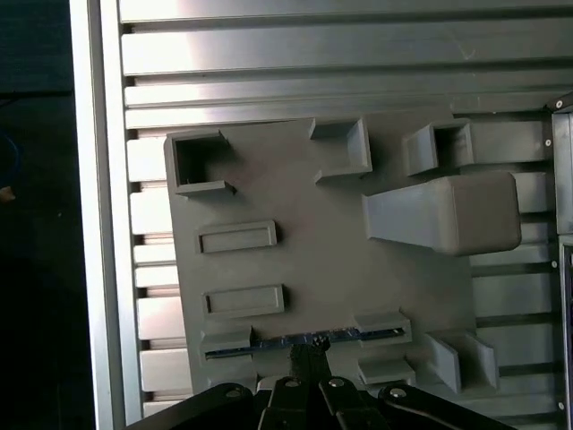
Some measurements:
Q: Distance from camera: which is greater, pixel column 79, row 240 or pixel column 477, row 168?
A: pixel column 79, row 240
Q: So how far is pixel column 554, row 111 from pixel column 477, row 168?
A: roughly 0.067 m
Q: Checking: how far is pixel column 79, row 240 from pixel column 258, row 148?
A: roughly 1.019 m
